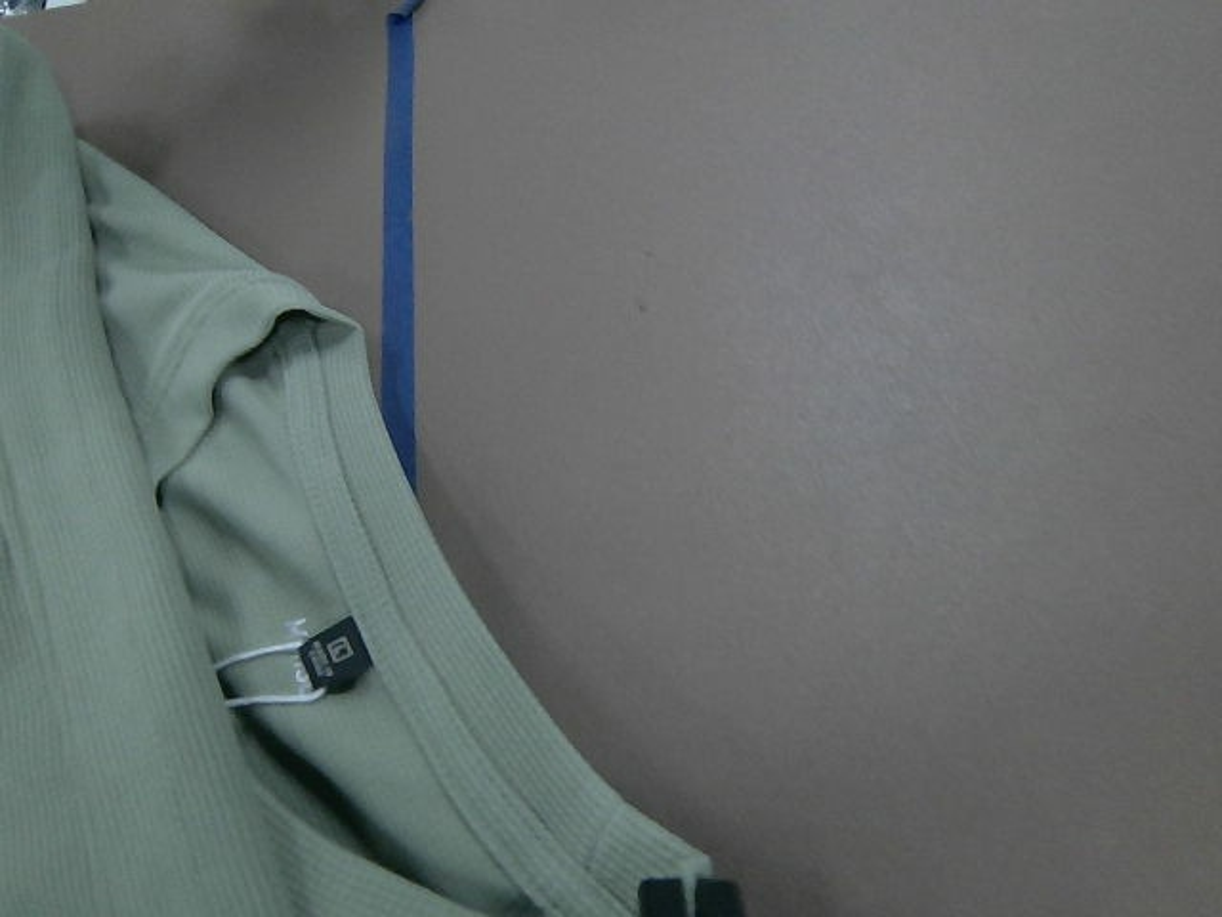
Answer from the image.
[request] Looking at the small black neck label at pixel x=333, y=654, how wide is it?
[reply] 1.5 cm
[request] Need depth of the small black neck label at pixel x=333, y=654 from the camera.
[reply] 21.4 cm
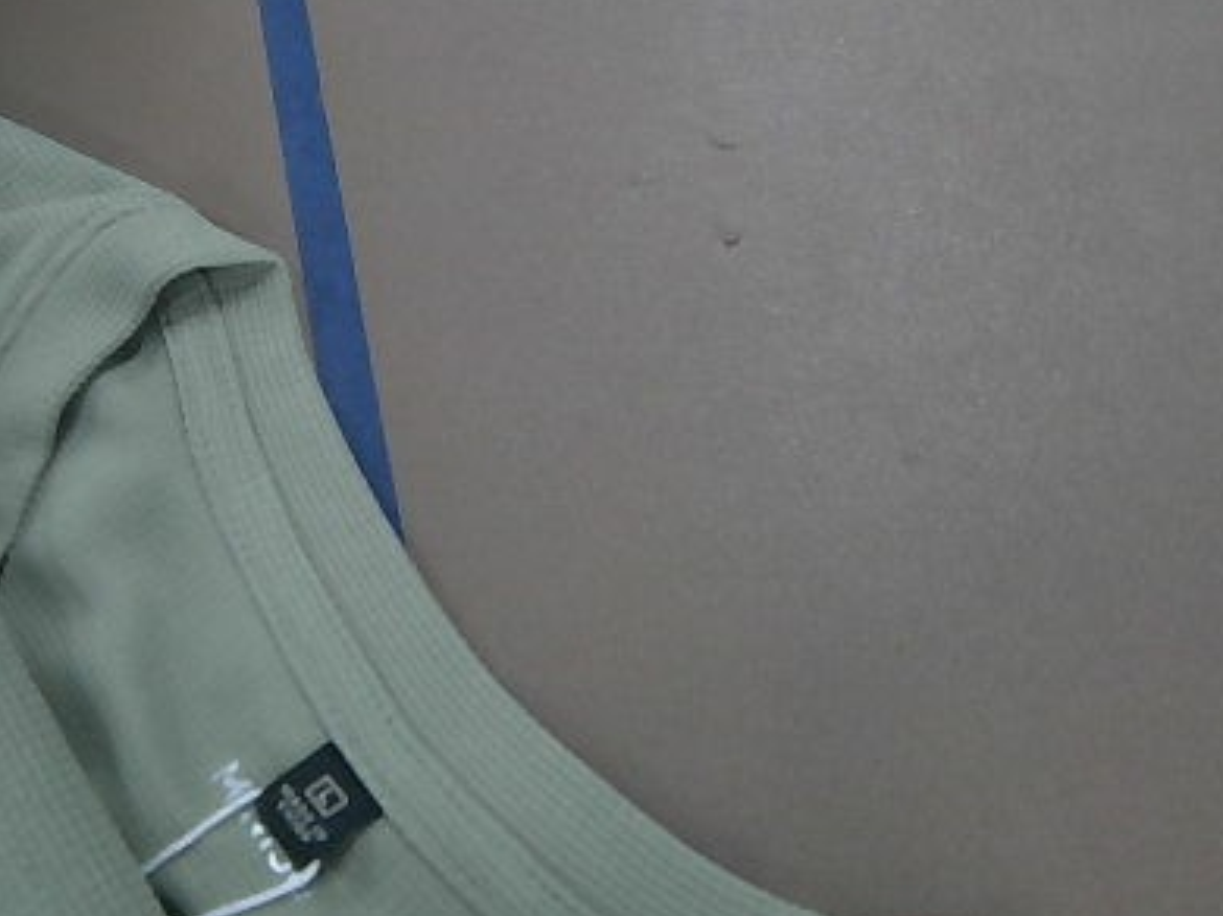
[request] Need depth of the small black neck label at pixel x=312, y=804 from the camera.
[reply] 22.9 cm
